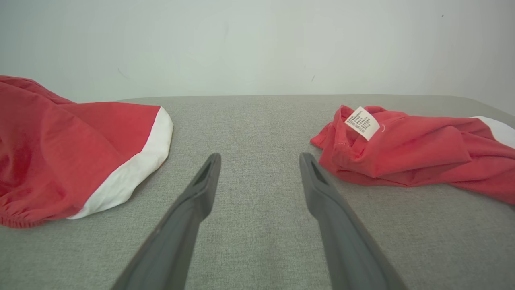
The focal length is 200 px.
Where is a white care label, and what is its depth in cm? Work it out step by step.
Position in the image: (360, 121)
Opposite edges: (352, 113), (374, 132)
Span in the image = sqrt((374 - 352)^2 + (132 - 113)^2) = 29 px
Real span: about 3.2 cm
Distance = focal length * real span / span in the image = 200 * 3.2 / 29 = 22.1 cm
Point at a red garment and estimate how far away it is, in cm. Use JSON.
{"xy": [424, 150], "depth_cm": 20.1}
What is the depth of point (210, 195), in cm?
8.8
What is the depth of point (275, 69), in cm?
63.7
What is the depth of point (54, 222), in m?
0.192
